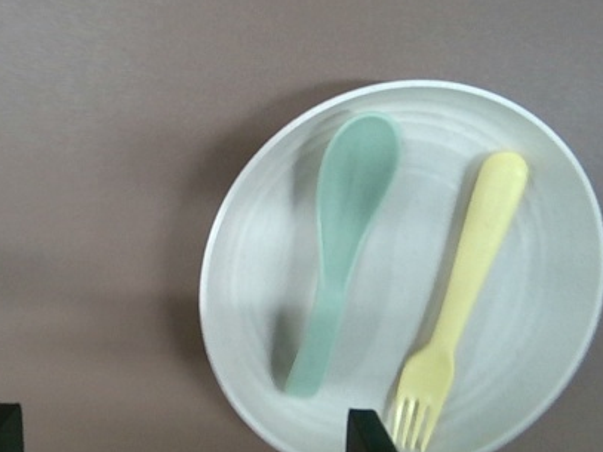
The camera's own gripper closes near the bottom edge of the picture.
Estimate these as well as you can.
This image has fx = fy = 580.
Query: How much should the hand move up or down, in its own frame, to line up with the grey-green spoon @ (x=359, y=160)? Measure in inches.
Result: It's 3.3 in up.
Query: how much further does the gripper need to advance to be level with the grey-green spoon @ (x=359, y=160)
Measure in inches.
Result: Around 4.3 in forward.
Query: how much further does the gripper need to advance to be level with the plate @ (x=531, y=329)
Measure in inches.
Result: Around 5.5 in forward.
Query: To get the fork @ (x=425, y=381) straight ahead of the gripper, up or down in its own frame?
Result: The gripper should go down.
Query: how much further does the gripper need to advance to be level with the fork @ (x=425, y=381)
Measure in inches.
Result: Around 5.4 in forward.
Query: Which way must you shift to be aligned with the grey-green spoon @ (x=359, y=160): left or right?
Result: My answer: right.
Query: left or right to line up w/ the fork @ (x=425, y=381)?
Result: Right for the fork @ (x=425, y=381).
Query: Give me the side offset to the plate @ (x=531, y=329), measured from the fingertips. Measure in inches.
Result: That's 6.9 in to the right.
